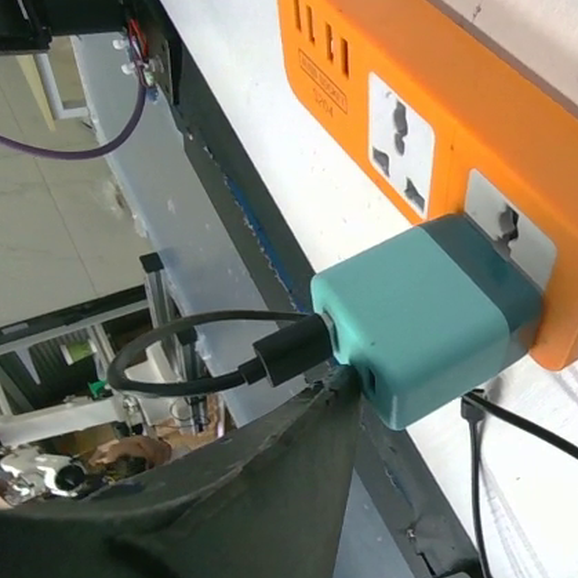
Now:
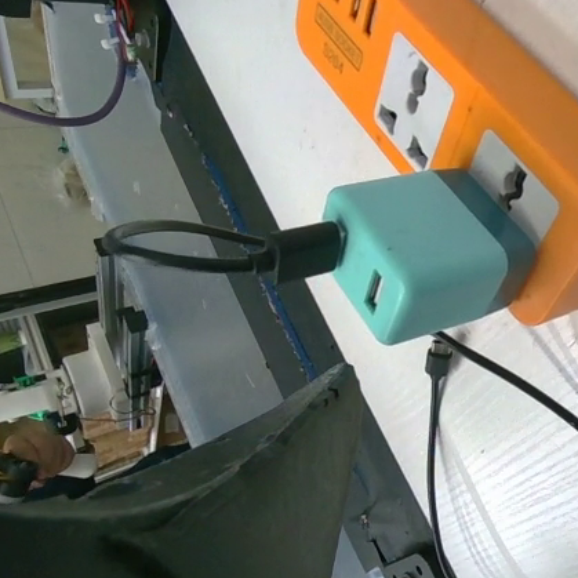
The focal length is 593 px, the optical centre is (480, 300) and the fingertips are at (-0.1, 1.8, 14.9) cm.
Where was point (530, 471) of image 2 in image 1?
[565, 498]
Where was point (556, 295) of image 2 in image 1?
[572, 340]
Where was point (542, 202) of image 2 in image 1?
[538, 245]
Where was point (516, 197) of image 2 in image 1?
[514, 238]
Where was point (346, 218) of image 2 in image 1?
[331, 309]
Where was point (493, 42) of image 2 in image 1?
[478, 67]
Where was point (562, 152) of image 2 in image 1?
[549, 188]
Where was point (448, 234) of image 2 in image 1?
[439, 305]
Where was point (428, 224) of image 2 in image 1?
[416, 298]
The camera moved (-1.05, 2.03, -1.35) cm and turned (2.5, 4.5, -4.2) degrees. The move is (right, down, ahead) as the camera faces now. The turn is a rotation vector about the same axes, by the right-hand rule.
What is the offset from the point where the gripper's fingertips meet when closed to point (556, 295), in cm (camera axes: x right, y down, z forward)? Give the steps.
Match in image 1: (572, 340)
Lens distortion: small
With the camera's turn undone = (572, 340) rotated by (-2.5, -4.5, 4.2) degrees = (521, 371)
Disparity in y = 371 - 295 = 76 px
Pixels from centre = 371 - 300 = 71 px
Depth = (focal length * move down - pixels from centre * move ahead) / disparity = (593 * 2.03 - 71 * (-1.35)) / 76 = (1203.79 - (-95.85)) / 76 = 1299.64 / 76 = 17.1 cm
Right of the camera = (x - centre x) * depth / focal length = (556 - 480) * 17.1 / 593 = 2.2 cm
Down from the camera = (y - centre y) * depth / focal length = (295 - 300) * 17.1 / 593 = -0.1 cm
From the fingertips = (right, down, depth) - fingertips = (2.2, -0.1, 17.1) - (-0.1, 1.8, 14.9) = (2.3, -1.9, 2.2) cm
Between the fingers? no
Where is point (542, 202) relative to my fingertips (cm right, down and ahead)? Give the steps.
Match in image 1: (538, 245)
Lens distortion: small
With the camera's turn undone = (538, 245) rotated by (-2.5, -4.5, 4.2) degrees = (494, 274)
Disparity in y = 274 - 202 = 72 px
Pixels from centre = 274 - 300 = -26 px
Depth = (focal length * move down - pixels from centre * move ahead) / disparity = (593 * 2.03 - (-26) * (-1.35)) / 72 = (1203.79 - 35.1) / 72 = 1168.69 / 72 = 16.2 cm
Right of the camera = (x - centre x) * depth / focal length = (542 - 480) * 16.2 / 593 = 1.7 cm
Down from the camera = (y - centre y) * depth / focal length = (202 - 300) * 16.2 / 593 = -2.7 cm
From the fingertips = (right, down, depth) - fingertips = (1.7, -2.7, 16.2) - (-0.1, 1.8, 14.9) = (1.8, -4.5, 1.3) cm
Between the fingers? no
